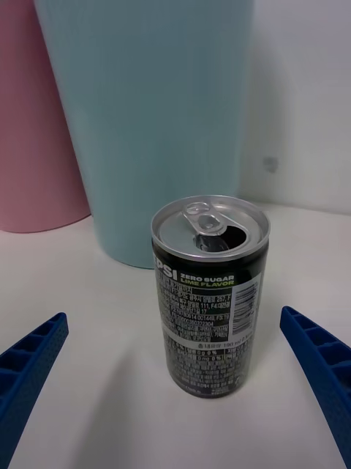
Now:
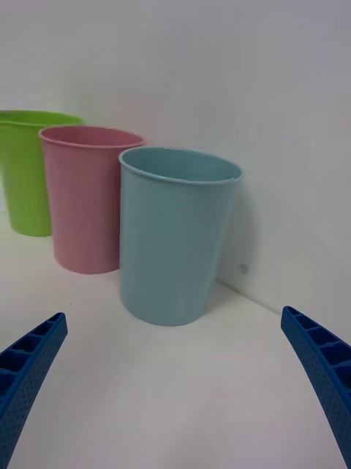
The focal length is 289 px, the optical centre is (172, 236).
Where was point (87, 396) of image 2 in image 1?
[76, 439]
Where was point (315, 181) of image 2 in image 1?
out of view
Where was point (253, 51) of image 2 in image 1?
out of view
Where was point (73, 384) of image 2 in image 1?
[43, 422]
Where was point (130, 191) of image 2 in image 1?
[52, 22]
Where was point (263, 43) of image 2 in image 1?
out of view
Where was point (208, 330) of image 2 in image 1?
hidden
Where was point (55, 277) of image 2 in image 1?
out of view
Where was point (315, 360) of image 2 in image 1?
on the gripper
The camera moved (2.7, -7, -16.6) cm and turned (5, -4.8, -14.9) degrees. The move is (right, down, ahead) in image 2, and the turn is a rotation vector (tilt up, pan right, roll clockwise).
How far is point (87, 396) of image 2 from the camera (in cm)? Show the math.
Same point in image 1: (76, 439)
Lens distortion: too large to triangulate
Depth by eye ≈ 31.2 cm
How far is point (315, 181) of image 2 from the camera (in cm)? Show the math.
Same point in image 1: out of view, so can't triangulate
Depth by eye ≈ 38.3 cm
